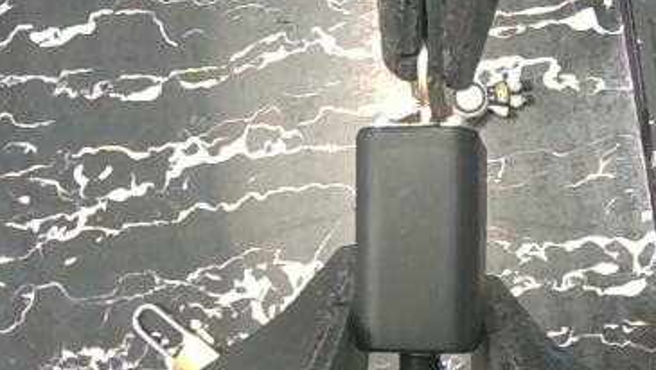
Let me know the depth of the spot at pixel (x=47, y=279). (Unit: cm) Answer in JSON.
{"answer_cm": 60}
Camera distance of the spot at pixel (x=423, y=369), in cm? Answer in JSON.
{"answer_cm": 10}
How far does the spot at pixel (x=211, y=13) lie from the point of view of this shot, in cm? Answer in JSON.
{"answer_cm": 58}
